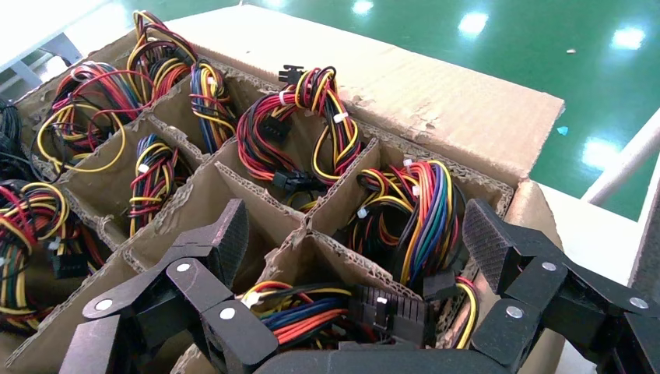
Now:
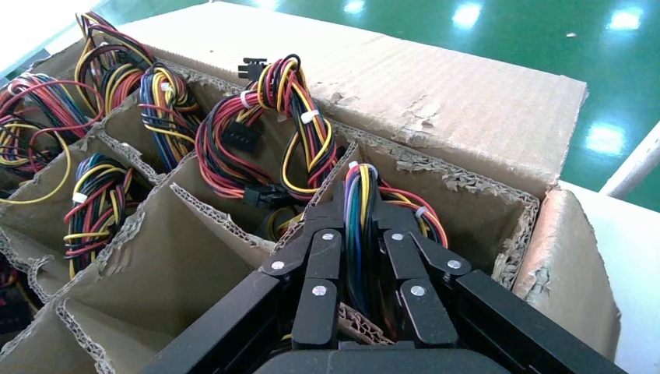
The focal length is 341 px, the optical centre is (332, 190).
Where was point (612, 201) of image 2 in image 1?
[589, 206]
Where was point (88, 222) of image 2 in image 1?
[148, 189]
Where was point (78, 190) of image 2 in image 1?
[141, 162]
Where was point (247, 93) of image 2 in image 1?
[284, 93]
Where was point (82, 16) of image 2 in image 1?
[139, 15]
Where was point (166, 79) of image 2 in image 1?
[210, 74]
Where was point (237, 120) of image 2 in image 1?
[272, 115]
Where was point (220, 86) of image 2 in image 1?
[255, 82]
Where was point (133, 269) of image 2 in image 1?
[179, 231]
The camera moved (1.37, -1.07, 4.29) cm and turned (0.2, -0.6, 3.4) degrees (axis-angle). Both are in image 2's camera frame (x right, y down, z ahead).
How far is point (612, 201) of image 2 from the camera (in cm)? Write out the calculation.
Same point in image 1: (589, 206)
Lens distortion: small
Corrected for the turn = (589, 206) rotated by (-0.2, 0.6, -3.4) degrees = (595, 192)
Shift in x = 595 − 612 = -17 px
Pixels from centre = 595 − 332 = 263 px
Depth = (focal length × move right − pixels from centre × move ahead) ÷ shift = (341 × 1.37 − 263 × 4.29) ÷ (-17) = (467.17 − 1128.27) ÷ (-17) = -661.1 ÷ (-17) = 38.9 cm
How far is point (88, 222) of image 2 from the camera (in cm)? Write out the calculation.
Same point in image 1: (148, 189)
Lens distortion: small
Corrected for the turn = (148, 189) rotated by (-0.2, 0.6, -3.4) degrees = (153, 201)
Shift in x = 153 − 88 = 65 px
Pixels from centre = 153 − 332 = -179 px
Depth = (focal length × move right − pixels from centre × move ahead) ÷ shift = (341 × 1.37 − (-179) × 4.29) ÷ 65 = (467.17 − (-767.91)) ÷ 65 = 1235.08 ÷ 65 = 19.0 cm
